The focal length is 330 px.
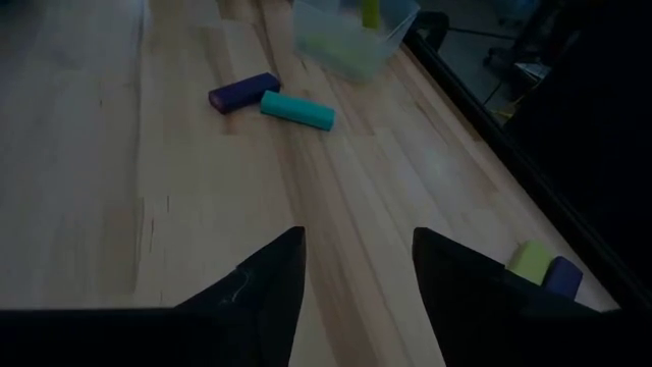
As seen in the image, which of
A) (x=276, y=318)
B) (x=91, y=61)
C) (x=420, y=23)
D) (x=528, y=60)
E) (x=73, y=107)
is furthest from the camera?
(x=528, y=60)

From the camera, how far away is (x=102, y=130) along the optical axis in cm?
27.2

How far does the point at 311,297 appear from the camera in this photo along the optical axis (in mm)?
227

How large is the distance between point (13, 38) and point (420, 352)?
45.7 centimetres

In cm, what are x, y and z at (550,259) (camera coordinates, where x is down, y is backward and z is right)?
(6.5, -29.1, 19.9)

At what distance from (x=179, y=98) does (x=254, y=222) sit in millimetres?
160

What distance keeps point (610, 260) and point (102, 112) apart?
1.585ft

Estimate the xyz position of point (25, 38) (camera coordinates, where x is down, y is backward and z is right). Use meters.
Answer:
(-0.145, -0.321, -0.297)

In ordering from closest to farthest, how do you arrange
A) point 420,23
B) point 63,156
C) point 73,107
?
point 63,156 < point 73,107 < point 420,23

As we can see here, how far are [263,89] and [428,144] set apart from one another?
19.4cm

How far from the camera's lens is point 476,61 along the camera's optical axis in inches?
109.01

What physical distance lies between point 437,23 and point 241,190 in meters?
0.480

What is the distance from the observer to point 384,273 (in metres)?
0.254

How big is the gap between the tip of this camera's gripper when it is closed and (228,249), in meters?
0.151

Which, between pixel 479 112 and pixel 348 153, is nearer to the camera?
pixel 348 153

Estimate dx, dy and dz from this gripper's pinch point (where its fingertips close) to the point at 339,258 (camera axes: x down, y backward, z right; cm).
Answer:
(3.7, -14.3, -0.2)

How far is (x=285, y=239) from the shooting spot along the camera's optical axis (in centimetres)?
9.5

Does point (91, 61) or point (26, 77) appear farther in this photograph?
point (91, 61)

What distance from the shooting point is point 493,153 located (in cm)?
40.4

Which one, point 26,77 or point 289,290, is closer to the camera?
point 289,290

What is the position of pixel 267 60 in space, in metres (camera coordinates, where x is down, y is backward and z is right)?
(-0.155, -0.406, -0.075)

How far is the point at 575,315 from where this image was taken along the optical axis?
52mm

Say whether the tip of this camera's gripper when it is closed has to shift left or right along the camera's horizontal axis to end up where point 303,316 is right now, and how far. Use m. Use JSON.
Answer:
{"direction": "left", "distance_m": 0.027}

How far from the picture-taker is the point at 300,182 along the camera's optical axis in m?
0.291

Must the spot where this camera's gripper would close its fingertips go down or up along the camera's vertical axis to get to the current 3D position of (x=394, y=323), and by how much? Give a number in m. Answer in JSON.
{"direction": "down", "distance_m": 0.078}

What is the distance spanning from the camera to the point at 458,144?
1.297 feet

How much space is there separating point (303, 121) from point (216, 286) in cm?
28.8
